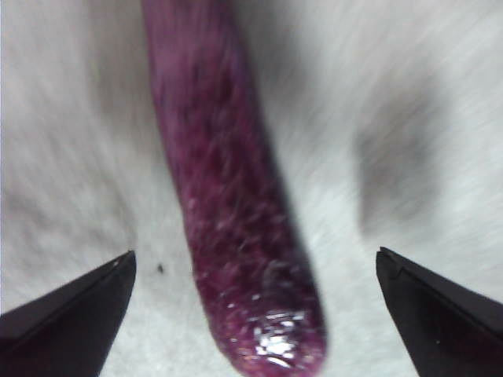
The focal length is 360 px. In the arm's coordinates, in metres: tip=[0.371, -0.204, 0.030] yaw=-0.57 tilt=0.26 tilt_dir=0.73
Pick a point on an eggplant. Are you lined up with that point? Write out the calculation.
Eggplant: pixel (227, 204)
Spot straight below the gripper: (257, 261)
Error right in the image ≈ -0.010 m
Error up in the image ≈ 0.026 m
Image right, in the arm's axes = (cos(yaw), sin(yaw)) = (cos(-0.57), sin(-0.57)) = (0.842, -0.540)
Image up, in the arm's axes = (-sin(yaw), cos(yaw)) = (0.540, 0.842)
Move = error right · image right + error up · image up = -0.010 · (0.842, -0.540) + 0.026 · (0.540, 0.842) = (0.006, 0.027) m
New position = tip + move = (0.371, -0.204) + (0.006, 0.027) = (0.377, -0.177) m
Distance to move = √(0.006² + 0.027²) = 0.028 m
Lined up (within 0.02 m)? 0.028 ≥ 0.02, so no
